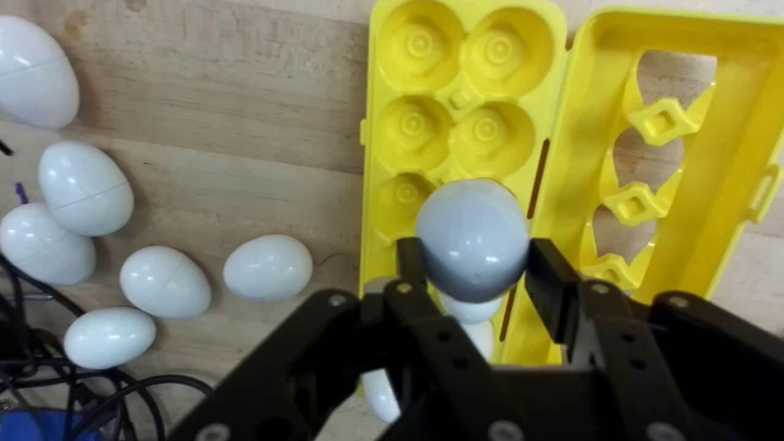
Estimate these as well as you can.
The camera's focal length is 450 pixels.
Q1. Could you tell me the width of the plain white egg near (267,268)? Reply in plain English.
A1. The physical width of the plain white egg near (267,268) comes out to 6 centimetres.

